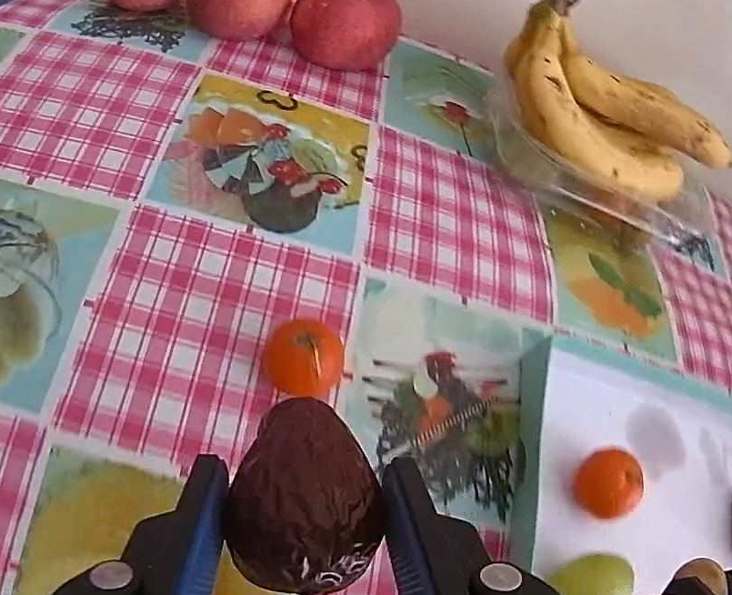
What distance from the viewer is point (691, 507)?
11.78 inches

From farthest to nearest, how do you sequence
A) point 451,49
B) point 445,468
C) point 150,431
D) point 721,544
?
point 451,49, point 721,544, point 445,468, point 150,431

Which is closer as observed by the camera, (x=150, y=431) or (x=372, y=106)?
(x=150, y=431)

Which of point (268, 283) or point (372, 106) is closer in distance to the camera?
point (268, 283)

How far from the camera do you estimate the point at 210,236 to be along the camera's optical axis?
275 mm

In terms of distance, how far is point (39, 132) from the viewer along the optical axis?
0.266m

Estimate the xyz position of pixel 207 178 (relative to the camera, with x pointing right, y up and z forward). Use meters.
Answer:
(-0.084, 0.065, 0.288)

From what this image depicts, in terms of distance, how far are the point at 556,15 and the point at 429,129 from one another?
12.3 centimetres

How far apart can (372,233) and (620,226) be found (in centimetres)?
20.6

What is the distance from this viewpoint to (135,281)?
0.250 m

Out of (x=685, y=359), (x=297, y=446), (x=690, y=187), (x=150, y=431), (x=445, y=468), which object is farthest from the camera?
(x=690, y=187)

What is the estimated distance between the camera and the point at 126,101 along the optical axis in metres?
0.294

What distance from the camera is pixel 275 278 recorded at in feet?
0.907

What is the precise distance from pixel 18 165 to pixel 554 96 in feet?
1.031

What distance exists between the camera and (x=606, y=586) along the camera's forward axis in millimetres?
217

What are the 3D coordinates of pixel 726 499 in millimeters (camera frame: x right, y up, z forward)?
(259, -136, 315)

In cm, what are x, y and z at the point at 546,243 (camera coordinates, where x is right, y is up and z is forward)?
(12.1, 3.7, 36.1)

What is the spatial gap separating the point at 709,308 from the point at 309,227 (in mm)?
342

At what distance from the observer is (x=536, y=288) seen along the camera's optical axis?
0.331 m

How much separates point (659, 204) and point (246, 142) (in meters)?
0.290

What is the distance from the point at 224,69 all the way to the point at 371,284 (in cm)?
18.1

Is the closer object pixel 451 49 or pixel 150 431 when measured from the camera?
pixel 150 431

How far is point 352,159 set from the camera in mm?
333
